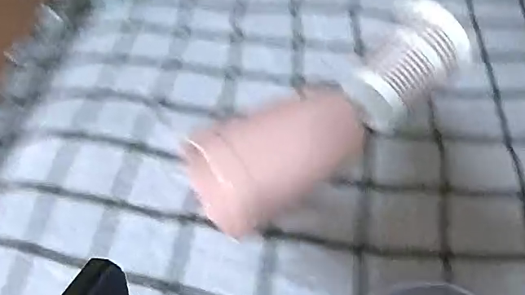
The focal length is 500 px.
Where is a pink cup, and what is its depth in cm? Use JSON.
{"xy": [255, 165], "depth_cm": 29.1}
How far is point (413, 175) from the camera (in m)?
0.360
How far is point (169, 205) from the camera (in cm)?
34.1
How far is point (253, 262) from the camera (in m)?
0.311
